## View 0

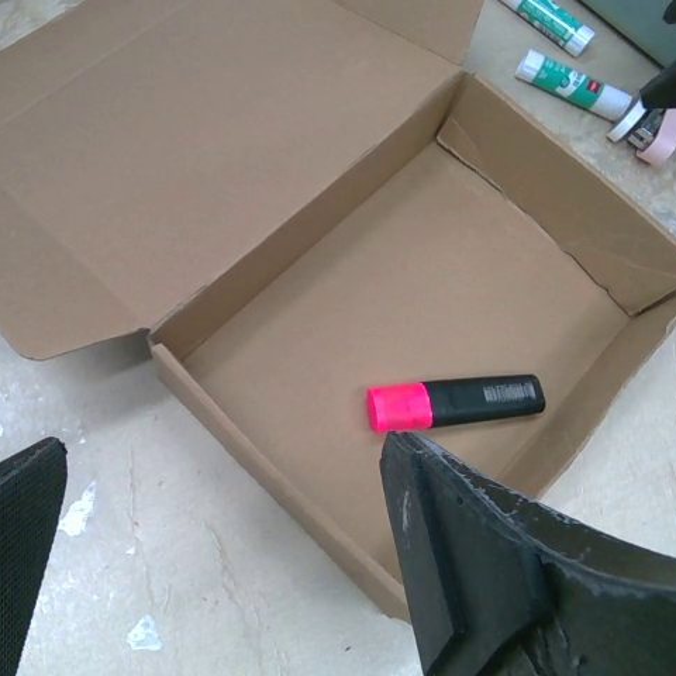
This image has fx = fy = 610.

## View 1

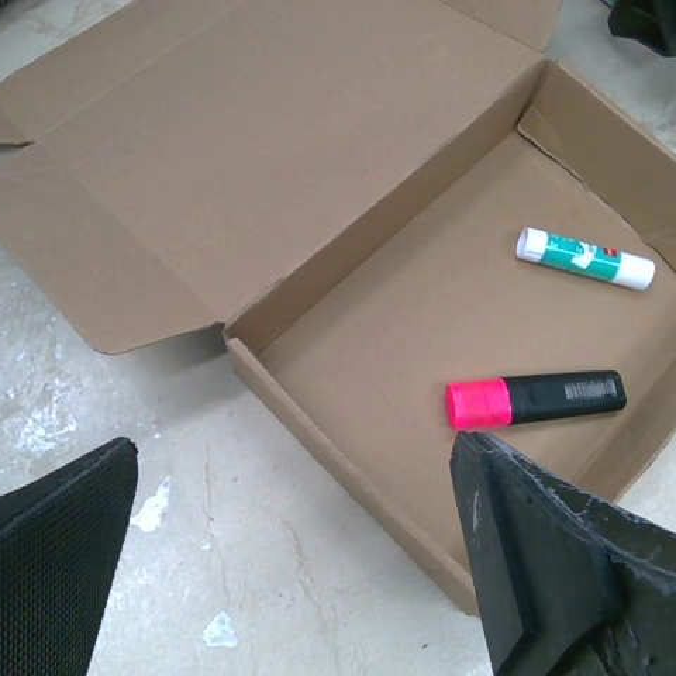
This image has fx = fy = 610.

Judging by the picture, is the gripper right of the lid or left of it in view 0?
Right
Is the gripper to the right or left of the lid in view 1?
Right
